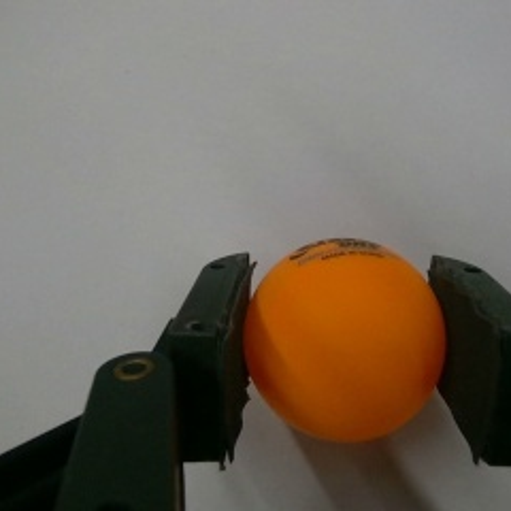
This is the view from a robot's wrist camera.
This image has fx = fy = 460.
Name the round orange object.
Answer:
a ping-pong ball
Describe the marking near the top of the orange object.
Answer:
dark printed lettering
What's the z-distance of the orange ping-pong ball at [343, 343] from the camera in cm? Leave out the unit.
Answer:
7.2
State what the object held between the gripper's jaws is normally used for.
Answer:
playing table tennis
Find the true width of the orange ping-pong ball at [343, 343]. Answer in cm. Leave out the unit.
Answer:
3.5
